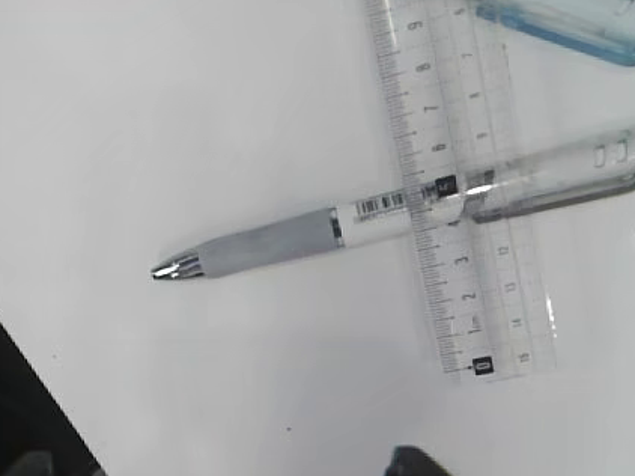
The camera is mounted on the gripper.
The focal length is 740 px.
how far do I still have to push forward to be even with the grey pen at 608,164
No need to be exact. Answer in a sentence. It's 8 cm.
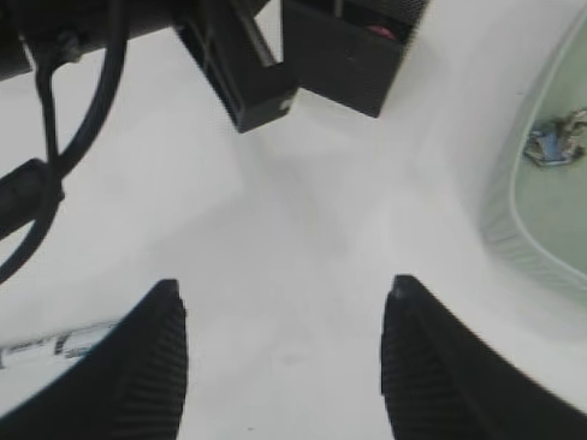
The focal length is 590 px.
how far do I still have to push forward to be even with the grey pen at 73,344
No need to be exact. Answer in a sentence. It's 19 cm.
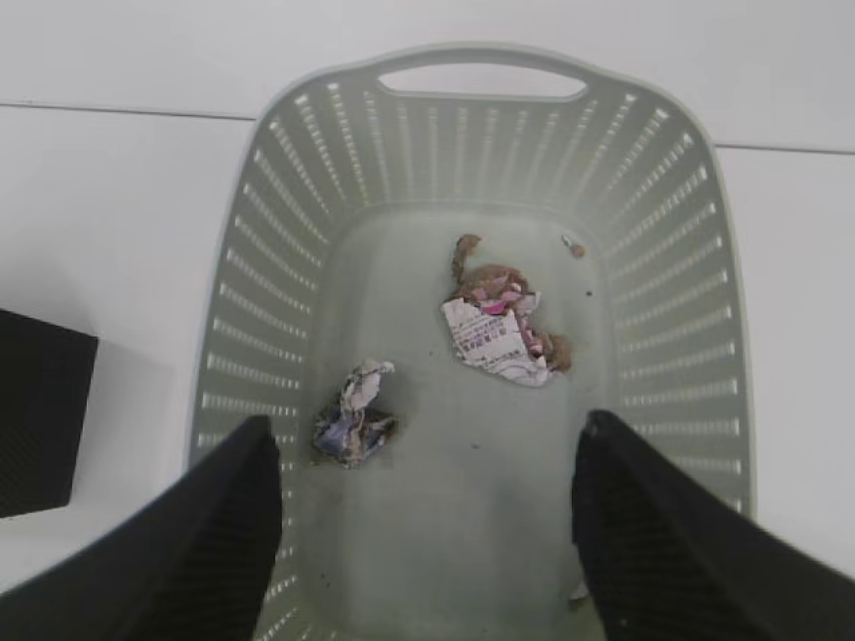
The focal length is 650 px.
how far do I still have to push forward to be even with the basket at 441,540
No need to be exact. Answer in a sentence. It's 10 cm.
